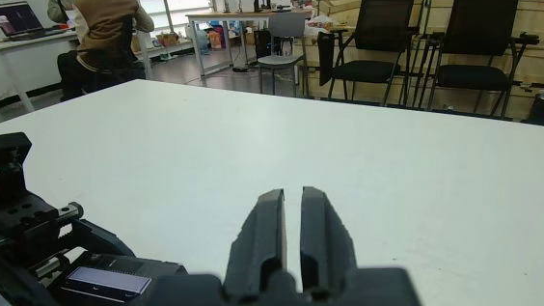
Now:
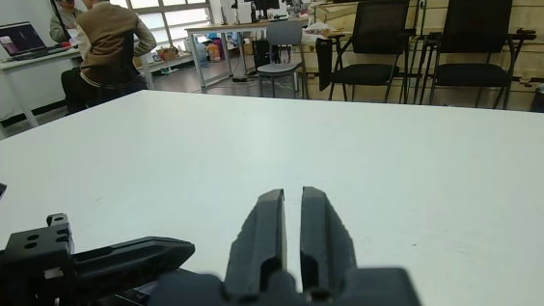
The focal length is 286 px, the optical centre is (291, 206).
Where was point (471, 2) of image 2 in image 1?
[476, 3]
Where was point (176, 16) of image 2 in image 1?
[178, 1]
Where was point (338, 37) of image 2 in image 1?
[340, 31]
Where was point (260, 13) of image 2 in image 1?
[264, 2]
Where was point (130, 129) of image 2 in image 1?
[122, 121]
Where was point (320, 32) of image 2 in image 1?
[323, 25]
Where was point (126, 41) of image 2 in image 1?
[125, 25]
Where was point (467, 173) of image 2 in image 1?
[454, 184]
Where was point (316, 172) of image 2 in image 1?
[305, 176]
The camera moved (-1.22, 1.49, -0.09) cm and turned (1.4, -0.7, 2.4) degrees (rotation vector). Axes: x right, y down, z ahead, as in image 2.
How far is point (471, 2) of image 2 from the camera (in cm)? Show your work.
In image 1: (476, 3)
Lens distortion: small
Without the rotation = (476, 3) rotated by (-1.4, 0.7, -2.4) degrees = (469, 4)
Parallax in x = 469 - 471 = -2 px, too small to triangulate
Depth by eye ≈ 191.6 cm
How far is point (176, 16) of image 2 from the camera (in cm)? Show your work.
In image 1: (178, 1)
Lens distortion: small
Without the rotation = (178, 1) rotated by (-1.4, 0.7, -2.4) degrees = (176, 17)
Parallax in y = 17 - 16 = 1 px, too small to triangulate
Depth by eye ≈ 462.4 cm
